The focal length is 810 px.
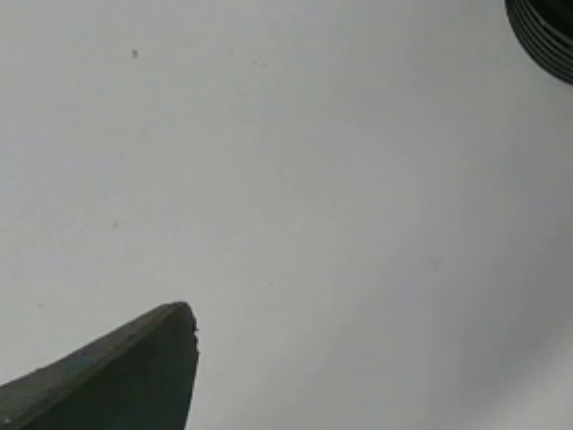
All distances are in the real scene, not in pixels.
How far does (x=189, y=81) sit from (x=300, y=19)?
0.059 m

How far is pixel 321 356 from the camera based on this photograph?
1.187 feet

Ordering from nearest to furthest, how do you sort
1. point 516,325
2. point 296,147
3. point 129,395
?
point 129,395, point 516,325, point 296,147

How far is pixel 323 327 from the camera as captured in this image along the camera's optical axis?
1.190 feet

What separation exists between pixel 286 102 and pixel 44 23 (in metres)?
0.123

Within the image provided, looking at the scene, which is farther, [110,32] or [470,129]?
[110,32]

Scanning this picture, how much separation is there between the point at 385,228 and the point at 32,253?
16.5 centimetres

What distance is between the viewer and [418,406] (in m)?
0.350

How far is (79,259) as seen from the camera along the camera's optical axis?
39.4 cm

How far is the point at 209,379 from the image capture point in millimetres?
374

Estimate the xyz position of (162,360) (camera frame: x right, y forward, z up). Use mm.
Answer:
(-20, 137, -24)

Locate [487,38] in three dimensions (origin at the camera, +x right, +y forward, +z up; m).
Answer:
(0.089, 0.354, 0.079)

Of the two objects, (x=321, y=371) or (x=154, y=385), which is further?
(x=321, y=371)

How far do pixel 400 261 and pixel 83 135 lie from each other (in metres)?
0.159

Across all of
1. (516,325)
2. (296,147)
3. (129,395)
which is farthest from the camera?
(296,147)

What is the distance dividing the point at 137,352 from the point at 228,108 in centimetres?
26.4

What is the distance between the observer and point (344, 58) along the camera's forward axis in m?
0.370

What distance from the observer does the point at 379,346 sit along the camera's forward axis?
1.167 ft

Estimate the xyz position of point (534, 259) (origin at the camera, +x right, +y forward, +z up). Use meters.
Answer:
(0.108, 0.341, -0.019)

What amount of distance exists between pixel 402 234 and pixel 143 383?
23.9cm

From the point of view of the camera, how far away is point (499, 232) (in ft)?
1.135

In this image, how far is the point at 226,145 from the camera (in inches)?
14.97

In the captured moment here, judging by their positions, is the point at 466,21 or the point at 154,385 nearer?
the point at 154,385
